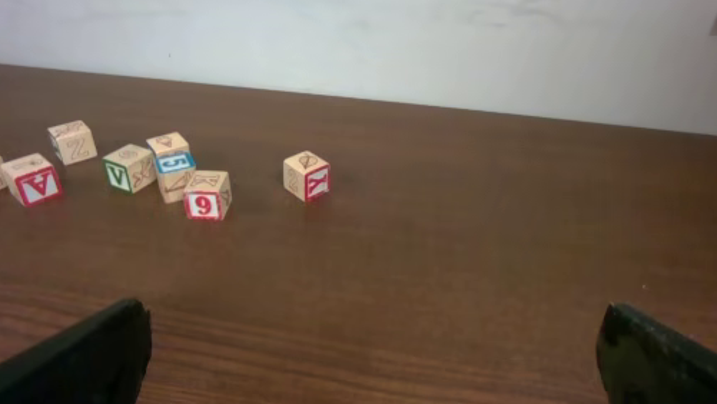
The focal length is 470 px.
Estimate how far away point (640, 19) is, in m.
0.55
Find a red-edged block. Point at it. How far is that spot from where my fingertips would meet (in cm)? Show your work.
Where the fingertips would meet: pixel (371, 325), depth ≈ 9.5 cm
Red-edged block: pixel (35, 184), depth ≈ 38.8 cm
Forward = object depth − fingertip depth = 38.8 − 9.5 = 29.3 cm
Right of the fingertips ≈ -28.4 cm
Down from the fingertips ≈ -1.0 cm
Distance = √(forward² + right² + down²) = √(29.3² + (-28.4)² + (-1.0)²) = 40.8 cm
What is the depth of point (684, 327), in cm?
32.2
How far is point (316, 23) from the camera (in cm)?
59.8
